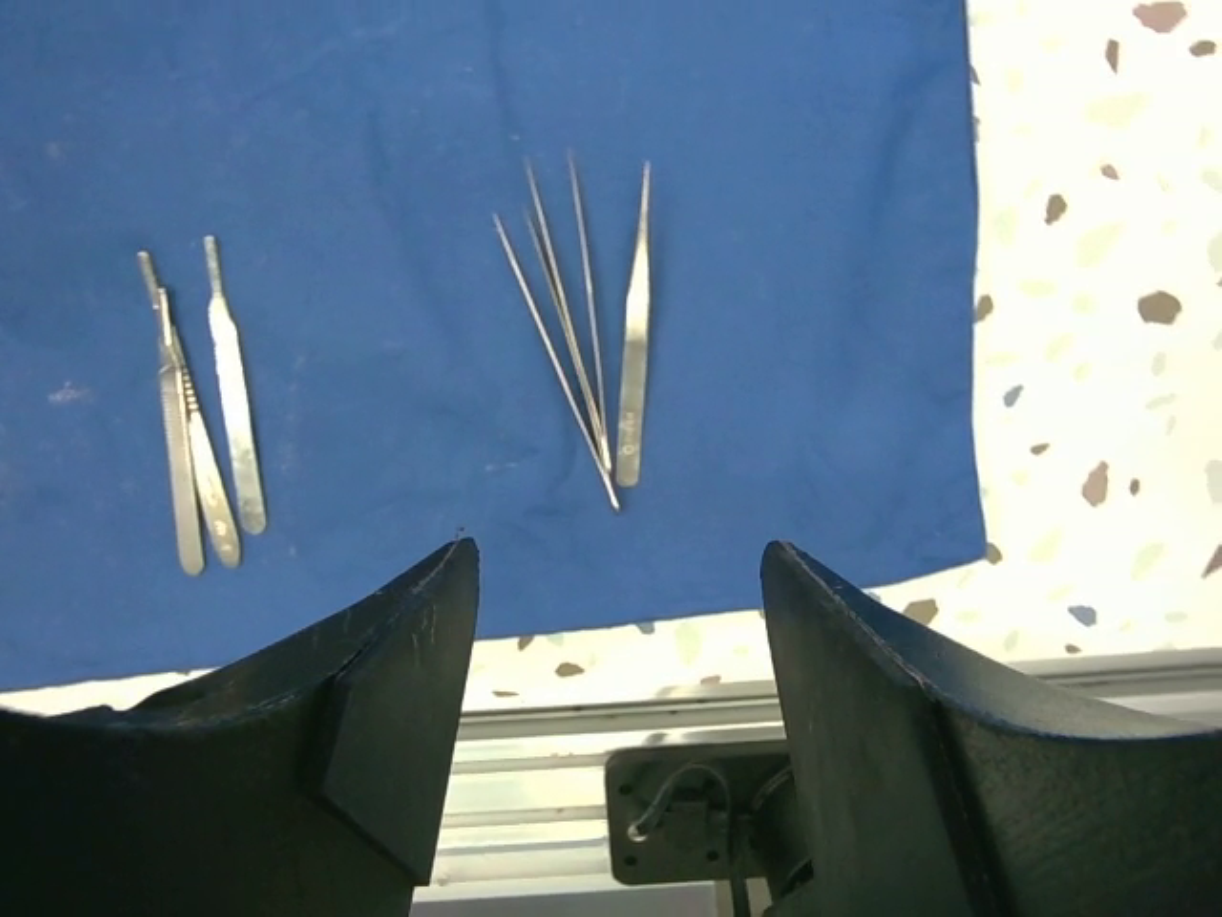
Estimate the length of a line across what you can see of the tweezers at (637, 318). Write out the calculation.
Real size ≈ 13.3 cm
Edges: (626, 486), (648, 162)
Size in the image = √((648 - 626)² + (486 - 162)²) = 325 px
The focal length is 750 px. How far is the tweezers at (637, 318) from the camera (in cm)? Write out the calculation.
Depth = focal length · real size / size in the image = 750 · 13.3 / 325 = 30.7 cm
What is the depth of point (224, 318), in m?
0.306
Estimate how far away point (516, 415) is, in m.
0.320
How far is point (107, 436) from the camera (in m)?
0.318
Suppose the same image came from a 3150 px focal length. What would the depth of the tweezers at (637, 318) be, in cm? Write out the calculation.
Depth = focal length · real size / size in the image = 3150 · 13.3 / 325 = 128.9 cm
